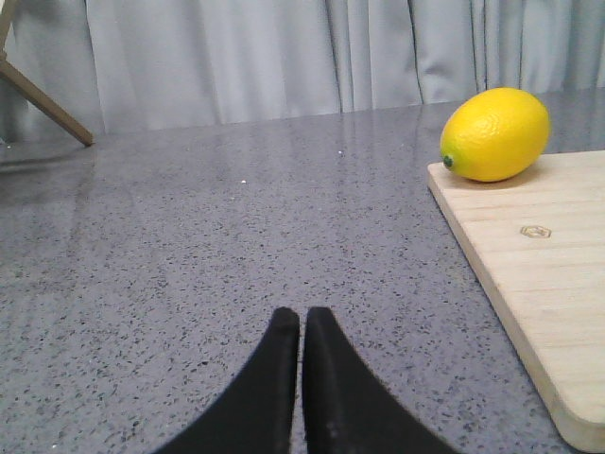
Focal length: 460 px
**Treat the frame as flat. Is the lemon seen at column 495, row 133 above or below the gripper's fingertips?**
The lemon seen at column 495, row 133 appears above the gripper's fingertips in the frame.

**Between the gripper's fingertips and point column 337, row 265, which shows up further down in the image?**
The gripper's fingertips are further down in the image.

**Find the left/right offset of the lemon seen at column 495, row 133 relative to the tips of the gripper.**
Best guess: 0.141 metres to the right.

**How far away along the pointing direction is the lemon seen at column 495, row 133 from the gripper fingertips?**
Something like 0.232 metres.

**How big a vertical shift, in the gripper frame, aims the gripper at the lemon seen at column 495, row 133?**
Move 0.004 metres up.

